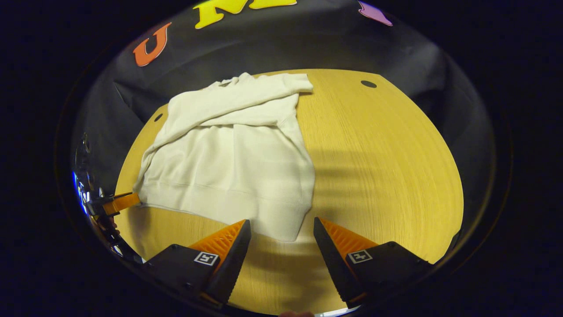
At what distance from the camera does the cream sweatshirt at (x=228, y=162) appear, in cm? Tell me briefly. Around 21.0 cm.
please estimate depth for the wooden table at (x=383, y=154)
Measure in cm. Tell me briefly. I'd estimate 18.4 cm.
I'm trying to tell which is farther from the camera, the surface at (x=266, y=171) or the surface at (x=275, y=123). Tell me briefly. That would be the surface at (x=275, y=123).
